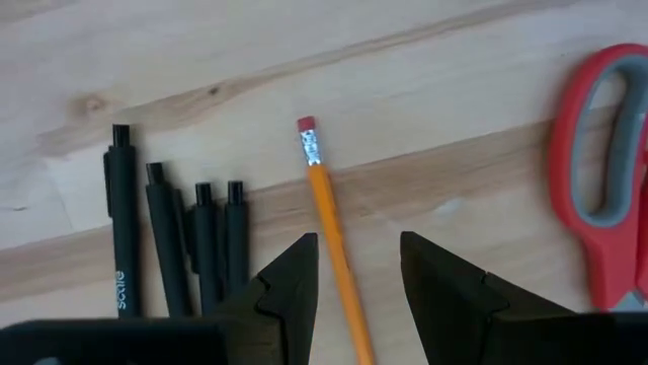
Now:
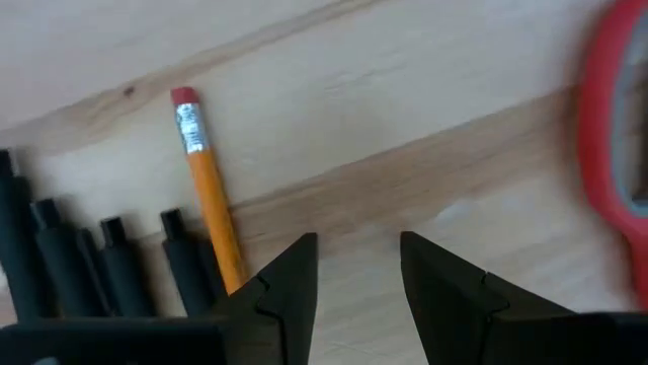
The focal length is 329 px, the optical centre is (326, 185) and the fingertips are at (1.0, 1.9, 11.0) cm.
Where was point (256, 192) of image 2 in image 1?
[299, 175]
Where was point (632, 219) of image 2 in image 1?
[588, 230]
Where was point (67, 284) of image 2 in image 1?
[162, 228]
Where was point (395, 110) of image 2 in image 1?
[413, 123]
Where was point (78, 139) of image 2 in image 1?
[174, 122]
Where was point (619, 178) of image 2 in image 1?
[576, 198]
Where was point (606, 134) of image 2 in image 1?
[570, 160]
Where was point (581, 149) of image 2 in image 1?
[550, 171]
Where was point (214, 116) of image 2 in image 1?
[271, 114]
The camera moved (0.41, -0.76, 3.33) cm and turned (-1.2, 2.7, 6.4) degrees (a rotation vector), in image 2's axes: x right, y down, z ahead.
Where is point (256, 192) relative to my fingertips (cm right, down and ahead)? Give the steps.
Same point in image 1: (299, 175)
Lens distortion: small
Corrected for the turn = (299, 175) rotated by (1.2, -2.7, -6.4) degrees = (282, 172)
Disparity in x = 282 - 256 = 26 px
Pixels from centre = 282 - 326 = -44 px
Depth = (focal length · move right - pixels from centre · move ahead) / disparity = (329 · 0.41 - (-44) · 3.33) / 26 = (134.89 - (-146.52)) / 26 = 281.41 / 26 = 10.8 cm
Right of the camera = (x - centre x) · depth / focal length = (256 - 326) · 10.8 / 329 = -2.3 cm
Down from the camera = (y - centre y) · depth / focal length = (192 - 185) · 10.8 / 329 = 0.2 cm
From the fingertips = (right, down, depth) - fingertips = (-2.3, 0.2, 10.8) - (1.0, 1.9, 11.0) = (-3.3, -1.7, -0.2) cm
Would closing now pinch that exact spot? maybe
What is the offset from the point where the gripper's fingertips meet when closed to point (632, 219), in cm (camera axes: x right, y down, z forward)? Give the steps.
Same point in image 1: (588, 230)
Lens distortion: small
Corrected for the turn = (588, 230) rotated by (1.2, -2.7, -6.4) degrees = (566, 194)
Disparity in x = 566 - 632 = -66 px
Pixels from centre = 566 - 326 = 240 px
Depth = (focal length · move right - pixels from centre · move ahead) / disparity = (329 · 0.41 - 240 · 3.33) / (-66) = (134.89 - 799.2) / (-66) = -664.31 / (-66) = 10.1 cm
Right of the camera = (x - centre x) · depth / focal length = (632 - 326) · 10.1 / 329 = 9.4 cm
Down from the camera = (y - centre y) · depth / focal length = (219 - 185) · 10.1 / 329 = 1.0 cm
From the fingertips = (right, down, depth) - fingertips = (9.4, 1.0, 10.1) - (1.0, 1.9, 11.0) = (8.4, -0.9, -0.9) cm
Would closing now pinch that exact spot? no
